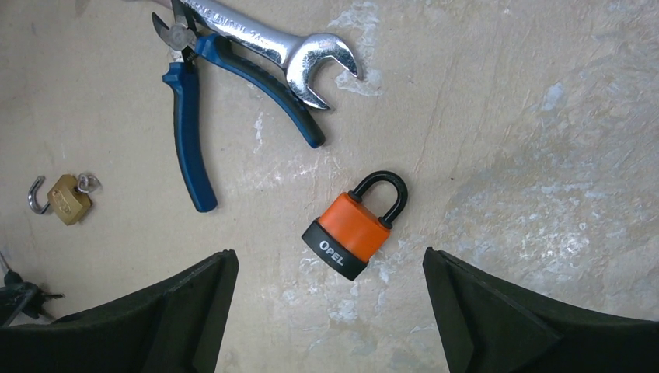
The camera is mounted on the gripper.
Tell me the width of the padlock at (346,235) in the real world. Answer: 1.6 inches.
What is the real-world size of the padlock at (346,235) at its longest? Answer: 2.8 inches.
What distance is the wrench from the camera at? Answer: 8.7 inches.
